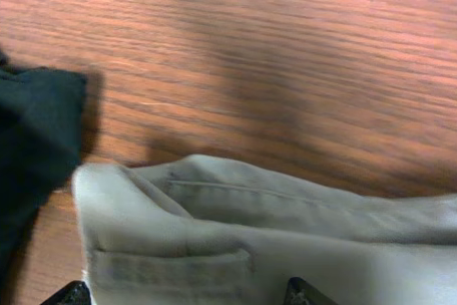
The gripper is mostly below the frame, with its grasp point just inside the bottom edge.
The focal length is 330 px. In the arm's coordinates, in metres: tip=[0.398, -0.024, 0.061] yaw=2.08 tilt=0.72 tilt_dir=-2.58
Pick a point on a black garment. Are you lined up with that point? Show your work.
Black garment: at (9, 111)
Spot straight below the gripper: (184, 285)
Error right in the image ≈ -0.080 m
Error up in the image ≈ 0.078 m
Image right, in the arm's axes = (cos(yaw), sin(yaw)) = (cos(2.08), sin(2.08)) = (-0.487, 0.873)
Image up, in the arm's axes = (-sin(yaw), cos(yaw)) = (-0.873, -0.487)
Move = error right × image right + error up × image up = -0.080 × (-0.487, 0.873) + 0.078 × (-0.873, -0.487) = (-0.029, -0.108) m
Goal = tip + move = (0.398, -0.024) + (-0.029, -0.108) = (0.369, -0.132) m
Distance to move = √((-0.029)² + (-0.108)²) = 0.112 m
Lined up (within 0.02 m)? 0.112 ≥ 0.02, so no
